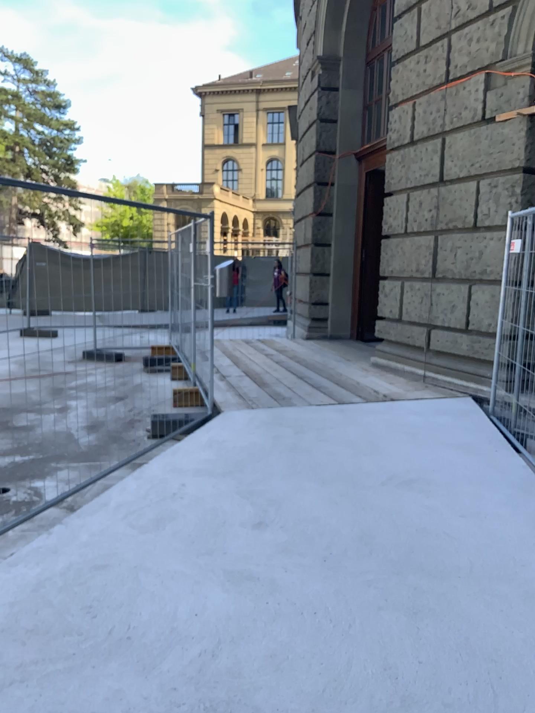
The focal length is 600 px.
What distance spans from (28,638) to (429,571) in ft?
5.75

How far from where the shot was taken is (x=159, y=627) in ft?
7.90

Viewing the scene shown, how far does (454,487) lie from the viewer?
3.71m

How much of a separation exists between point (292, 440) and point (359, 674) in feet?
8.29

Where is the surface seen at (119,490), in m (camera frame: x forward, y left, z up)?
(3.71, 0.91, -0.88)

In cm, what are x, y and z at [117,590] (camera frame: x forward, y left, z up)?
(265, 66, -107)

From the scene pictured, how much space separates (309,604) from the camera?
2549 millimetres

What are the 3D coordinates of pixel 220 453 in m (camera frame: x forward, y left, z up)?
(4.33, 0.33, -0.76)

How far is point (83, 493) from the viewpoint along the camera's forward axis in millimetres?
4012

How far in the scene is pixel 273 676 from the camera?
215cm

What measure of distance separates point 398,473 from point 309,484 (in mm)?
615

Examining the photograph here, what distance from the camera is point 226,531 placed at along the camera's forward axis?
3.18 m

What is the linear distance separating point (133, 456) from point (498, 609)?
10.0 feet

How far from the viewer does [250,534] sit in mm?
3148

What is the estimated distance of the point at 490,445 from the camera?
14.6 ft

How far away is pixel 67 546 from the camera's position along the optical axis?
10.0 ft

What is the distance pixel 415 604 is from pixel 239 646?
774mm
